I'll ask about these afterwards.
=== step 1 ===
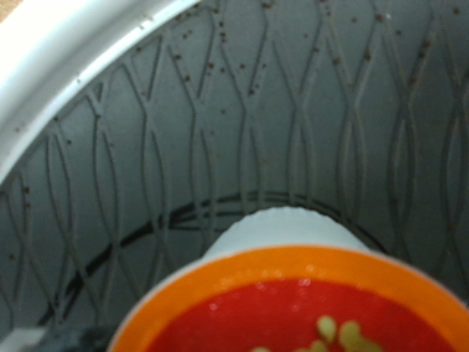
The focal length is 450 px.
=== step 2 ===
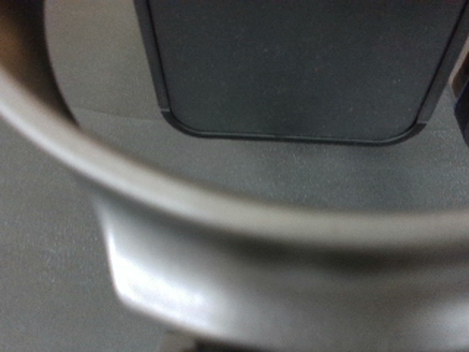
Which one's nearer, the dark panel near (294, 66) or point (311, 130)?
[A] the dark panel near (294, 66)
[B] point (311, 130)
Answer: A
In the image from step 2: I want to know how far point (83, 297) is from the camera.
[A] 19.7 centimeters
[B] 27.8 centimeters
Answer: B
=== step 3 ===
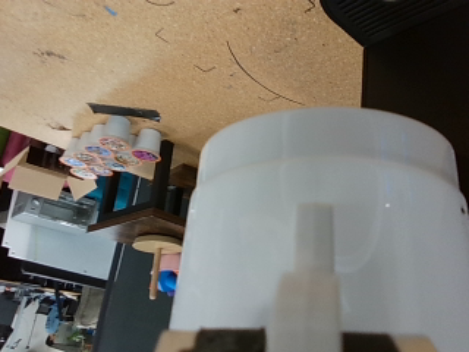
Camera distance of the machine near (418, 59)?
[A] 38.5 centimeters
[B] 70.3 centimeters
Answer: A
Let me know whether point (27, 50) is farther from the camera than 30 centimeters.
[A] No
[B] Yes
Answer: B
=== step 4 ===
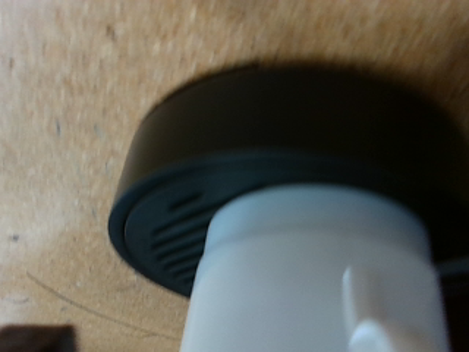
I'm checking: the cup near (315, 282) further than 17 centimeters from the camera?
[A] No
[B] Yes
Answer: A
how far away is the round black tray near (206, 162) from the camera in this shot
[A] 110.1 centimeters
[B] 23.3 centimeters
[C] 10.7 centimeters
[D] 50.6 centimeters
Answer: C
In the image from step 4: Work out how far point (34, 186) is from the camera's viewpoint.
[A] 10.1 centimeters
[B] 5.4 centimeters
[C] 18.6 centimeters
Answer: C
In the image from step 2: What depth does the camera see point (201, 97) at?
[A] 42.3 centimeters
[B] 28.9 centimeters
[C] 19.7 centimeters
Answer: C
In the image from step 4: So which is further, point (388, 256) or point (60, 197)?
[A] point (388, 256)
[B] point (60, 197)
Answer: B
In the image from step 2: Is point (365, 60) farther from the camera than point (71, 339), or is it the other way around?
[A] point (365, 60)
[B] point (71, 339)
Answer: B
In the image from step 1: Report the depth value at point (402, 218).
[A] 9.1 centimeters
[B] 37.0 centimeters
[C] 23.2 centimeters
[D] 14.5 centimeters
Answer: A
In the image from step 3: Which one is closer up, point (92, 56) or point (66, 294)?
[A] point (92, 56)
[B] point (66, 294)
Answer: A
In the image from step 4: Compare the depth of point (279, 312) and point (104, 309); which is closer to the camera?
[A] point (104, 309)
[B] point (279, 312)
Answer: B
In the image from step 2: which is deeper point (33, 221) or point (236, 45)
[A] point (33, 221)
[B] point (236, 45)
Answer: A
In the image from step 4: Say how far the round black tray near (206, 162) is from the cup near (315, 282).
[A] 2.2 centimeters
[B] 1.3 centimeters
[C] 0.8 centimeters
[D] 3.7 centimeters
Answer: D
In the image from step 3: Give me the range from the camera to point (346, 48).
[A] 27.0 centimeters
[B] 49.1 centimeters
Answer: B
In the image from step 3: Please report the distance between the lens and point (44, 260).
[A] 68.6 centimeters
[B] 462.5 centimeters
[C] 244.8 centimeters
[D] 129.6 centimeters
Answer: C
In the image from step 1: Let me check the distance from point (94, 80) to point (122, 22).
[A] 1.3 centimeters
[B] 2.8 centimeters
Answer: A
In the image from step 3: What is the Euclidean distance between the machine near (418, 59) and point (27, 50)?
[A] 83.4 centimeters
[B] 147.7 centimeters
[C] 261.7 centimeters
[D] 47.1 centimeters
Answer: D
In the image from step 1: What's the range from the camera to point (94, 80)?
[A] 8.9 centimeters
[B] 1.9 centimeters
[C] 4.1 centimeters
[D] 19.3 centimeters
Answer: A
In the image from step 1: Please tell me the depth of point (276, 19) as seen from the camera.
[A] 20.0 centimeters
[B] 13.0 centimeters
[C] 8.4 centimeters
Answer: C
